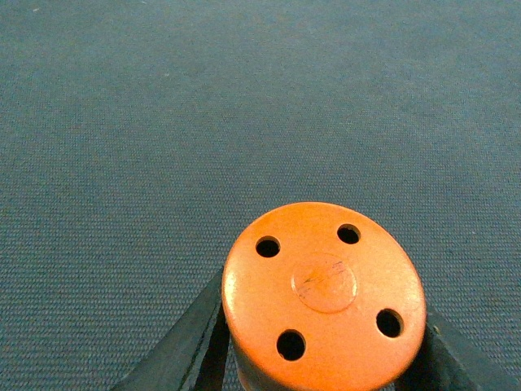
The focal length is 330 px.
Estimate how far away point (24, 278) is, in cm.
14.9
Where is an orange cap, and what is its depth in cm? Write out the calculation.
Position in the image: (323, 298)
Edge pixels: (223, 296), (423, 296)
Apparent span = 423 − 223 = 200 px
Physical span ≈ 4.5 cm
Depth = focal length × physical span / apparent span = 330 × 4.5 / 200 = 7.4 cm
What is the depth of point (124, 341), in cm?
13.4
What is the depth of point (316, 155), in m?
0.210
